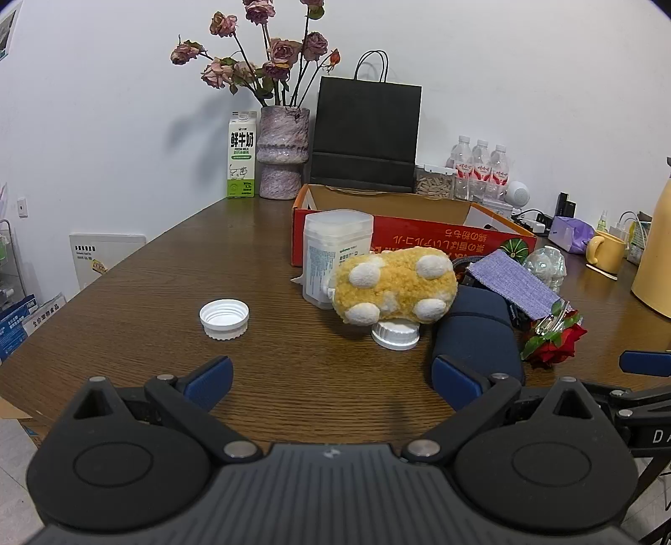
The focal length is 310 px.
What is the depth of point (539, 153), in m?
0.777
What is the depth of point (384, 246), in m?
0.363
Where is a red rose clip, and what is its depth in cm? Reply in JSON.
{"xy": [554, 342], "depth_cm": 21.1}
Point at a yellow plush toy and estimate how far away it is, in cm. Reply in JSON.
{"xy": [394, 291], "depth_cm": 23.0}
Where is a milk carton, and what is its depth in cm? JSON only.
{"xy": [242, 159], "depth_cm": 74.1}
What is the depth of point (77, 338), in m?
0.206
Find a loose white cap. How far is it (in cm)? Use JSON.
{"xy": [224, 319], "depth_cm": 23.6}
